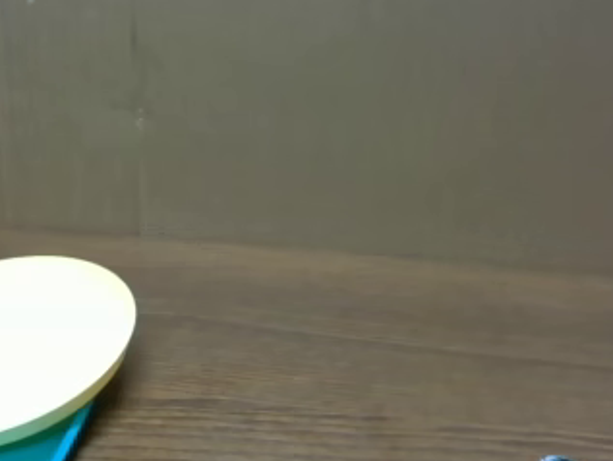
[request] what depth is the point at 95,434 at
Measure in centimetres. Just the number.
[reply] 35.3
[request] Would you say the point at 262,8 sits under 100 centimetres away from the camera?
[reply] yep
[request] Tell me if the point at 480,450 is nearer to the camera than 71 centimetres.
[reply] yep
